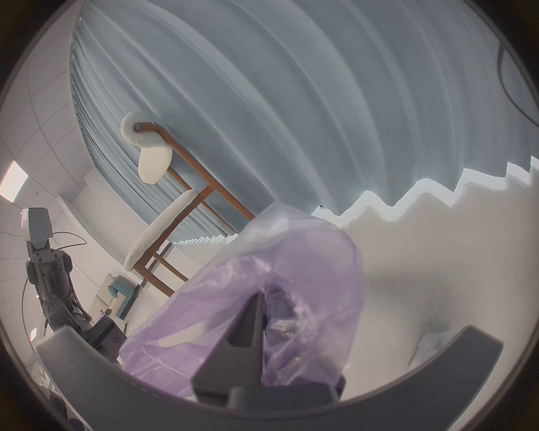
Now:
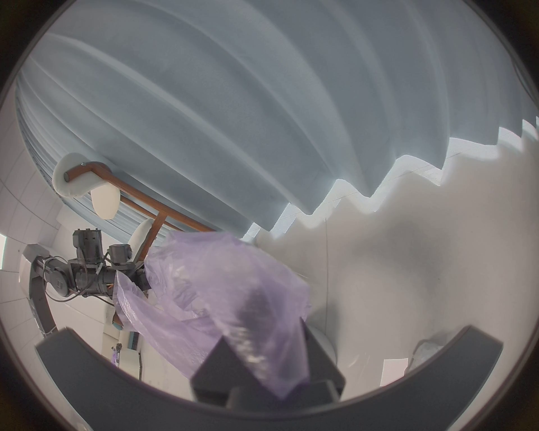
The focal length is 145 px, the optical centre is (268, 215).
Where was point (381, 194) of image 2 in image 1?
[401, 208]
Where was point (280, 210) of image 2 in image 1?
[311, 209]
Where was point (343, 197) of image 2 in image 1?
[368, 207]
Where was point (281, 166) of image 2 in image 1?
[325, 168]
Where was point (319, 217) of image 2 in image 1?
[345, 220]
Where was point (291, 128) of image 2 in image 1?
[338, 140]
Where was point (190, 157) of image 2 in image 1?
[250, 145]
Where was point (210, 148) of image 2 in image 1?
[269, 141]
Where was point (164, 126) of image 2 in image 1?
[235, 114]
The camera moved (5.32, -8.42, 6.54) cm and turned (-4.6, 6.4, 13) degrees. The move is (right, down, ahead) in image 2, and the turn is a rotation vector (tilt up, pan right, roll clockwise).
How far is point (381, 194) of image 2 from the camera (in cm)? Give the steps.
In image 1: (401, 208)
Lens distortion: too large to triangulate
Depth ≈ 32.1 cm
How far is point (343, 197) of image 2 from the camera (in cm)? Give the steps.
In image 1: (368, 207)
Lens distortion: too large to triangulate
Depth ≈ 40.3 cm
